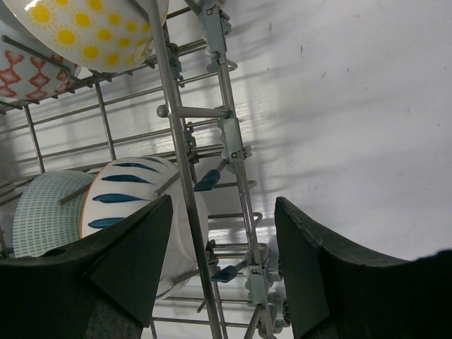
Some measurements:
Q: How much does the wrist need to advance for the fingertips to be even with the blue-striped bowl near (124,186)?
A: 2.1 cm.
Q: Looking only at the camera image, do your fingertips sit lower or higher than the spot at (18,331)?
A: Higher.
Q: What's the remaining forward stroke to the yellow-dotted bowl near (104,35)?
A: 9.5 cm.
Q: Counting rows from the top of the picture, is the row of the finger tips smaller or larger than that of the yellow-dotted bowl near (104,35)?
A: Larger.
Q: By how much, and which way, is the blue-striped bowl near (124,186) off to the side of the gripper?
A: Left: 6.3 cm.
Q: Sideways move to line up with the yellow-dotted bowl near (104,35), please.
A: Left: 7.7 cm.
